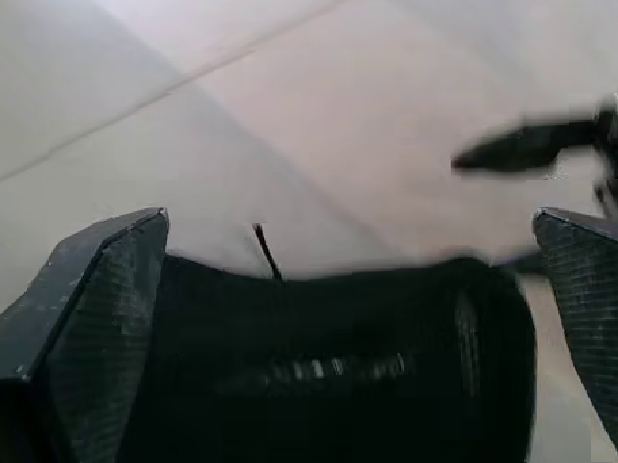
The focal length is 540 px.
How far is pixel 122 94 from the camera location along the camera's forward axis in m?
0.288

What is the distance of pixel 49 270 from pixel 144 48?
27.5 centimetres

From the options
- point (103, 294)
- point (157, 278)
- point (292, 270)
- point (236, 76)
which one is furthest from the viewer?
point (236, 76)

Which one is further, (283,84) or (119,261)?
(283,84)

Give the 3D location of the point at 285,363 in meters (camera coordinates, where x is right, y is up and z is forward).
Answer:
(-0.009, -0.049, 0.204)

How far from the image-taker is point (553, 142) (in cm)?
22.5

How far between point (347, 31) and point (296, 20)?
1.44 inches

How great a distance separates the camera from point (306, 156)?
29.1 cm

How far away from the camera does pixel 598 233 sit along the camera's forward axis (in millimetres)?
81

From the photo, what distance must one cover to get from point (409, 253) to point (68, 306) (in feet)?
0.705

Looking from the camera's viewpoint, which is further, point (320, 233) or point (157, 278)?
point (320, 233)

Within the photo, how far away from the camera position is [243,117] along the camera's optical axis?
300 mm

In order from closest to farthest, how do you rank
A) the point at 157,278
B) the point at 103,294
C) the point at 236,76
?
the point at 103,294
the point at 157,278
the point at 236,76

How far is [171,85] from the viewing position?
301 millimetres

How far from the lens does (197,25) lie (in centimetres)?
34.0

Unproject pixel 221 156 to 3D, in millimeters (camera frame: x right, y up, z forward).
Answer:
(-46, 39, 278)

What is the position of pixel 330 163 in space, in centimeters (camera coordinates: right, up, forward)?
(1.1, 3.8, 29.1)

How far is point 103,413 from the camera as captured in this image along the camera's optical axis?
0.233ft

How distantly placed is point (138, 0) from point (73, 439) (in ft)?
1.112

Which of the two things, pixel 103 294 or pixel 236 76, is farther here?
pixel 236 76

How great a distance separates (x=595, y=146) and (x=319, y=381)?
0.490ft

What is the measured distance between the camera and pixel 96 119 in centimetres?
27.2

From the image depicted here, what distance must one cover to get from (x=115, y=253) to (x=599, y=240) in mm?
72
